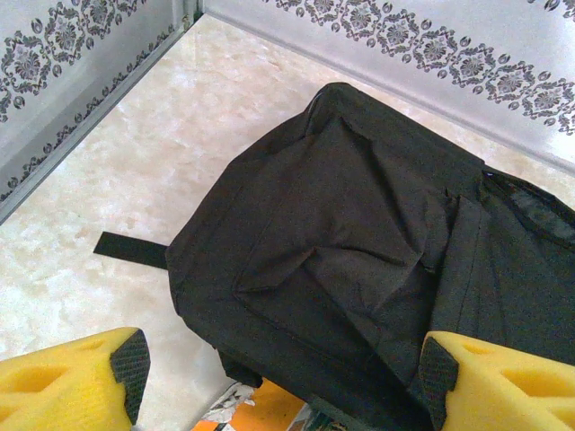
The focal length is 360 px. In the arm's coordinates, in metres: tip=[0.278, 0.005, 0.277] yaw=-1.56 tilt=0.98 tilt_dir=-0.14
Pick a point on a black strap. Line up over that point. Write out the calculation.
Black strap: pixel (129, 250)
Where the gripper would land: (219, 395)
Error right in the image ≈ -0.105 m
Error up in the image ≈ 0.135 m
Image right, in the arm's axes = (cos(yaw), sin(yaw)) = (cos(-1.56), sin(-1.56)) = (0.011, -1.000)
Image up, in the arm's axes = (-sin(yaw), cos(yaw)) = (1.000, 0.011)
Move = error right × image right + error up × image up = -0.105 × (0.011, -1.000) + 0.135 × (1.000, 0.011) = (0.134, 0.106) m
Goal = tip + move = (0.278, 0.005) + (0.134, 0.106) = (0.412, 0.111) m
Length of the move = √(0.134² + 0.106²) = 0.171 m
Lined up before moving (within 0.02 m)? 0.171 ≥ 0.02, so no
